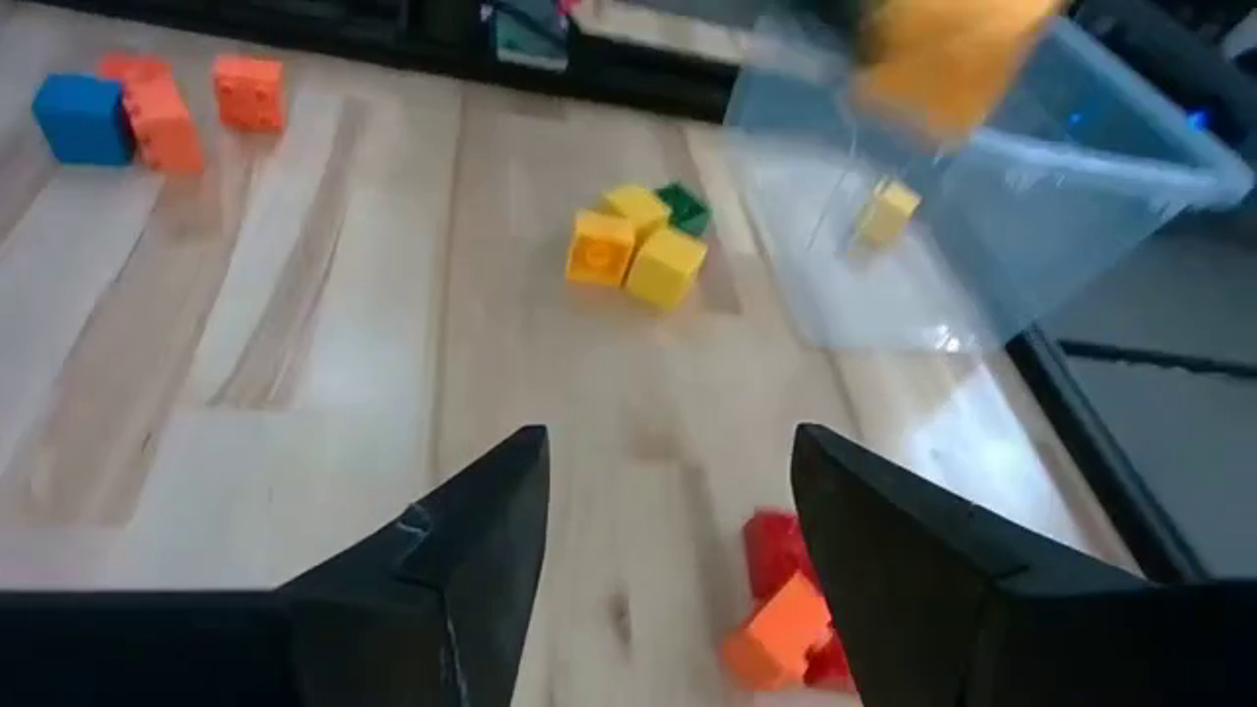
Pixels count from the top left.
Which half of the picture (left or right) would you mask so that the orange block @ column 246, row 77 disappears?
left
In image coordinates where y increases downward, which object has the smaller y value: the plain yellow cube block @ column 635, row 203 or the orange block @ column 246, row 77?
the orange block
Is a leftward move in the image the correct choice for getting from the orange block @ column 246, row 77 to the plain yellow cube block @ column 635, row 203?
no
